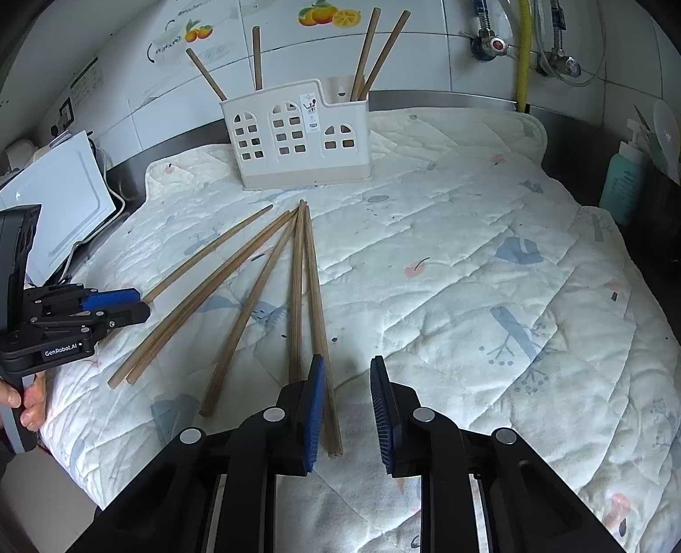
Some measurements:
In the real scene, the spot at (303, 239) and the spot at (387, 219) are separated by eight centimetres, point to point.
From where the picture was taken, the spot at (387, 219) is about twenty-six centimetres away.
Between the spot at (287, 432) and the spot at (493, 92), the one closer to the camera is the spot at (287, 432).
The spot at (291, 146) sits thirty-two centimetres from the camera.
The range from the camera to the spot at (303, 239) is twenty-four centimetres.
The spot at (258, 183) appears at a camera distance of thirty-seven centimetres.
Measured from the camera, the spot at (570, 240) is twenty centimetres away.
